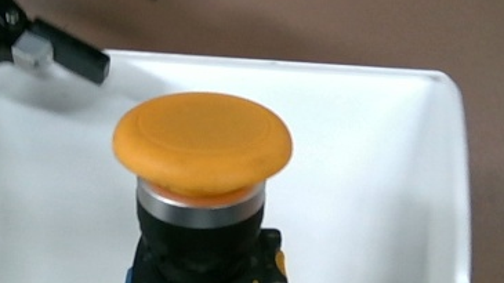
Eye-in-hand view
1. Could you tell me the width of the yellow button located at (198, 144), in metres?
Close to 0.037 metres.
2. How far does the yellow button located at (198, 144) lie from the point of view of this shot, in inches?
The depth is 4.3 inches.
